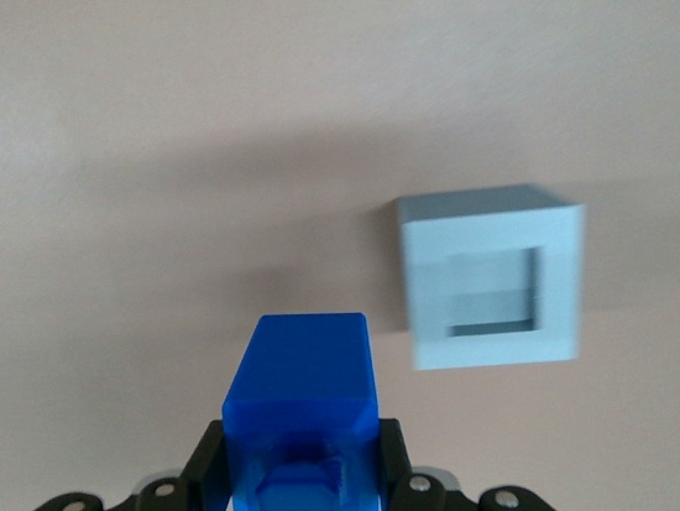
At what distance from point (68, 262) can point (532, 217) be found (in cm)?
32.8

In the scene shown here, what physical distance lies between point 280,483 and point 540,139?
0.278 meters

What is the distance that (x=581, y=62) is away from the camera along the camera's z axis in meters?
0.301

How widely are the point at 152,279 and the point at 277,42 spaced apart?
192mm

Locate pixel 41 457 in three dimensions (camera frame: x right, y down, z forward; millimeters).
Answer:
(-267, 180, 416)

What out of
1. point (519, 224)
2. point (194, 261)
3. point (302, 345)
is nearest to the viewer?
point (302, 345)

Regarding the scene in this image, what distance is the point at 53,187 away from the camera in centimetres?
34.4

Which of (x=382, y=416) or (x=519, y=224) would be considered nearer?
(x=519, y=224)

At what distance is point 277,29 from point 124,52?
0.104 meters

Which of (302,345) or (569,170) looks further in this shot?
(569,170)

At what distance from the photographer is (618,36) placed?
0.970 feet

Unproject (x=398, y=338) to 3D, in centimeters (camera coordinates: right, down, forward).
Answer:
(4.5, 6.3, 36.3)

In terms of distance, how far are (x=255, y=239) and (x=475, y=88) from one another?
0.181 meters

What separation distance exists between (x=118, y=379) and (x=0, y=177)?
0.177 metres

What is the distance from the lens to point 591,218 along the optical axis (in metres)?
0.328

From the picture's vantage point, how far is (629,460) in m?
0.382

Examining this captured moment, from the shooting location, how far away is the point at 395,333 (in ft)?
1.187

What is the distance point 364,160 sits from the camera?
12.84 inches

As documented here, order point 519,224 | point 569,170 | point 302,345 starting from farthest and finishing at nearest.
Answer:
1. point 569,170
2. point 519,224
3. point 302,345

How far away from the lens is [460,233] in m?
0.256

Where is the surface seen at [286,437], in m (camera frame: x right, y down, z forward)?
(-0.015, 0.052, 0.135)

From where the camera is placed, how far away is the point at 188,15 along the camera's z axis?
0.306m

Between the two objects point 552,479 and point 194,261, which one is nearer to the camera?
point 194,261
